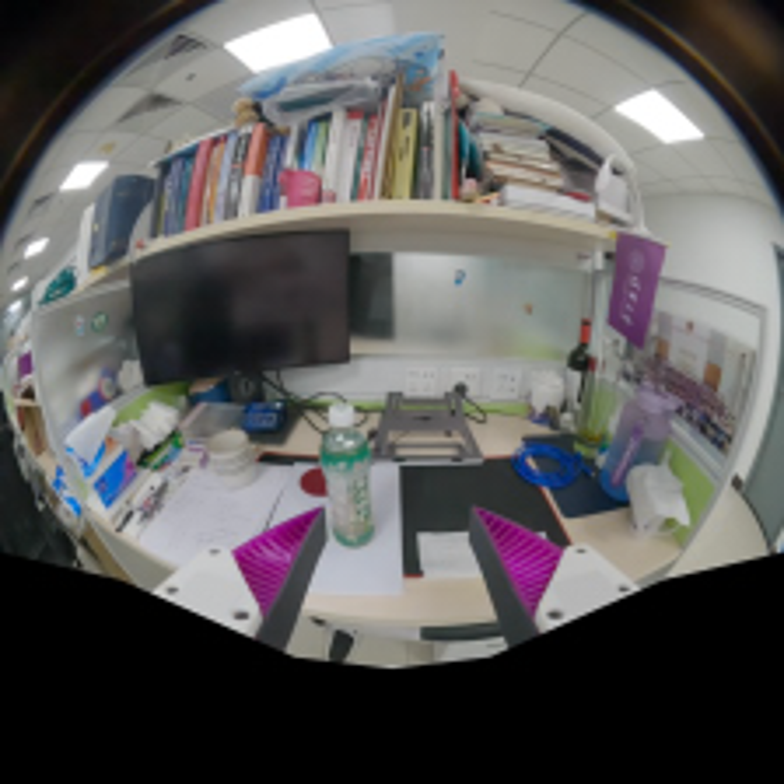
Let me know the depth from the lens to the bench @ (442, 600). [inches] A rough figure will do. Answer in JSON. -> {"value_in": 13}
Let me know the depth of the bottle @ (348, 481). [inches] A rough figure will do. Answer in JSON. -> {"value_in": 14}
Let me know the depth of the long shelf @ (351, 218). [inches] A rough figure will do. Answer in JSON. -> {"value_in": 19}
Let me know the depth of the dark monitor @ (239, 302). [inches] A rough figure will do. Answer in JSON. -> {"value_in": 24}
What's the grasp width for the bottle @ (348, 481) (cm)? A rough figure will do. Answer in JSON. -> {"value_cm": 6}
